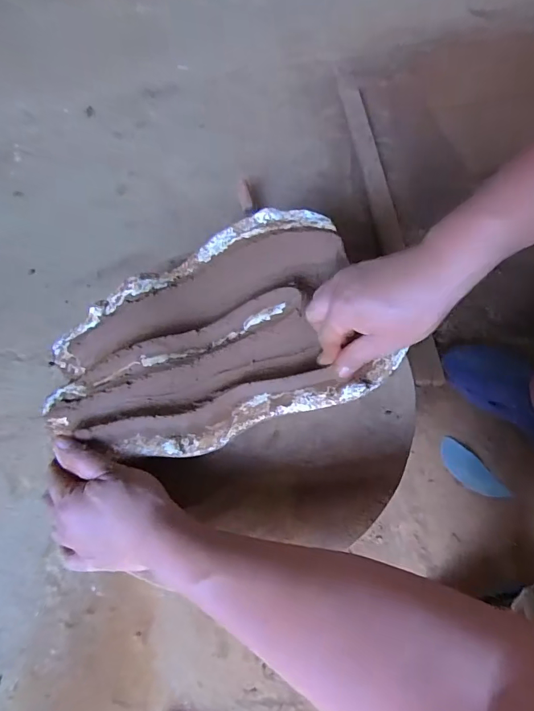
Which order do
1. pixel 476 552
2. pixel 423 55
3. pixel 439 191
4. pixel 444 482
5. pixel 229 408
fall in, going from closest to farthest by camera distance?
1. pixel 229 408
2. pixel 476 552
3. pixel 444 482
4. pixel 439 191
5. pixel 423 55

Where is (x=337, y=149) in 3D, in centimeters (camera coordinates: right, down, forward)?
(16.8, -49.3, 100.8)

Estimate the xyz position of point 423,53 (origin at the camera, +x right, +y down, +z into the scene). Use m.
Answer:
(0.409, -0.787, 1.097)

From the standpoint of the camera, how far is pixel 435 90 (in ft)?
3.515

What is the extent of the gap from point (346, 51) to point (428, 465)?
3.608 ft

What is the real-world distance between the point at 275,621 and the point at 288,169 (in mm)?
965

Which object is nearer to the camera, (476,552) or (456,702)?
(456,702)

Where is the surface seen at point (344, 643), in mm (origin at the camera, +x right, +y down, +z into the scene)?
(43, 160, 235)

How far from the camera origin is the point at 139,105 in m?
1.138

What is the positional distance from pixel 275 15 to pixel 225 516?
186.7 centimetres

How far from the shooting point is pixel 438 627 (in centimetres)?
22.3

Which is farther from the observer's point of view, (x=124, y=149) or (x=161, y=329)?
(x=124, y=149)

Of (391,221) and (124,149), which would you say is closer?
(391,221)

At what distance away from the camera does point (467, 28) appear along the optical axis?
1.117m

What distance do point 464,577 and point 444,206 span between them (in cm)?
67.0

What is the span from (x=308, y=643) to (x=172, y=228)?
87.6 cm

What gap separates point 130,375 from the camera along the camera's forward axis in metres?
0.415

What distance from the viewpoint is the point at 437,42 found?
1100 mm

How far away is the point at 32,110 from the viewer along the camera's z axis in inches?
46.50

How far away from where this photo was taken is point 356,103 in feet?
3.421

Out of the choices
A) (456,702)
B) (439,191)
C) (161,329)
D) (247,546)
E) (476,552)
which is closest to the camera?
(456,702)

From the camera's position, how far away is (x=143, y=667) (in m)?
0.583
